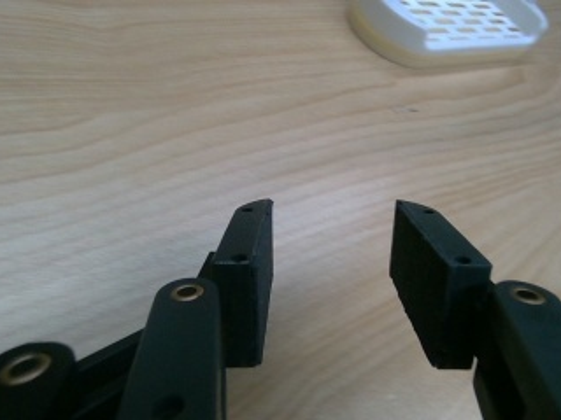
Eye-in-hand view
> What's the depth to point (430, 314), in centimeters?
7.7 centimeters
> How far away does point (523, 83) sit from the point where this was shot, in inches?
10.5 inches
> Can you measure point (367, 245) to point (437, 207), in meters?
0.047 meters
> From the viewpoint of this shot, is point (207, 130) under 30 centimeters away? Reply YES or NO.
YES
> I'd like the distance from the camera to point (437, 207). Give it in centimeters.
16.9 centimeters
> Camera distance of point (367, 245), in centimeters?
14.5 centimeters
